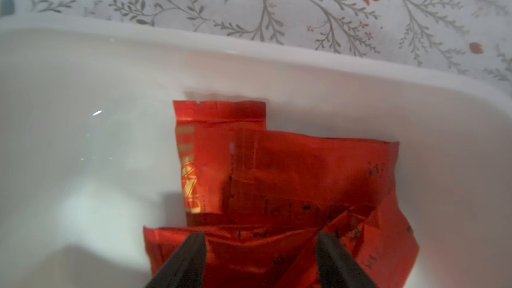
- What's the straight-line gap from fingertip to the red foil tea bag at (209, 122)? (Unit: meters) Answer in a sentence.
- It's 0.067 m.
